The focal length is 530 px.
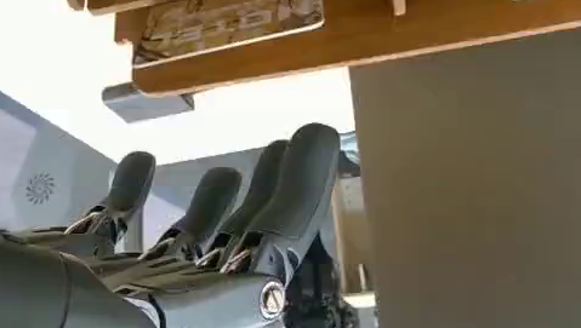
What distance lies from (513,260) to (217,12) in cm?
18.6

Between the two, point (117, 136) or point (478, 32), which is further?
point (117, 136)

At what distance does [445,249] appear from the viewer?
0.266 metres

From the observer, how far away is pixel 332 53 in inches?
6.76

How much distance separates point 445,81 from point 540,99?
51mm

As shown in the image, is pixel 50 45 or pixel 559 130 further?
pixel 50 45

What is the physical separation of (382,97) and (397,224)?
0.087 metres

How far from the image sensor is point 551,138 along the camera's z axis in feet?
0.938

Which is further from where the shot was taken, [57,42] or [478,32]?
[57,42]

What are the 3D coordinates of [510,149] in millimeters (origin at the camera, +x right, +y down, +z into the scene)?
(114, -8, 288)

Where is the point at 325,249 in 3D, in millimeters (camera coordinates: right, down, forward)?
(151, 387, 2399)

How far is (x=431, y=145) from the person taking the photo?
30.1 centimetres

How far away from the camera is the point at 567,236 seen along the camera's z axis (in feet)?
0.841

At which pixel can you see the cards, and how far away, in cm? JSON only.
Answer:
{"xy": [229, 18], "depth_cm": 14.5}

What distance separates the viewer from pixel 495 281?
0.252 m

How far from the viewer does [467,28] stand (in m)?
0.165

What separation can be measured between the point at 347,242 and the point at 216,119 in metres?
2.374

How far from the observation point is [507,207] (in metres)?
0.271
